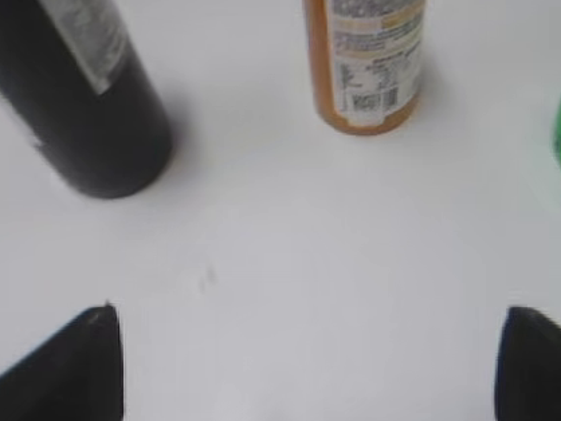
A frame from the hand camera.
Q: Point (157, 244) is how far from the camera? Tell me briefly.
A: Looks like 30.3 cm.
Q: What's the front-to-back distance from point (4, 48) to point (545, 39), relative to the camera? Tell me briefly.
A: About 12.1 cm.
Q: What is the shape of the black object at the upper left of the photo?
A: The black object is cylindrical.
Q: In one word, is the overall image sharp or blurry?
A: Blurry
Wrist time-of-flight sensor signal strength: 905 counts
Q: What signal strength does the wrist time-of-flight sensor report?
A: 905 counts
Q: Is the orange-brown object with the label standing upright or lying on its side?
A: Standing upright
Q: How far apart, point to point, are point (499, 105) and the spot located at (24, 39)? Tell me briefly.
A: Roughly 21.3 cm.
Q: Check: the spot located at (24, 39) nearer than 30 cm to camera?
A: yes
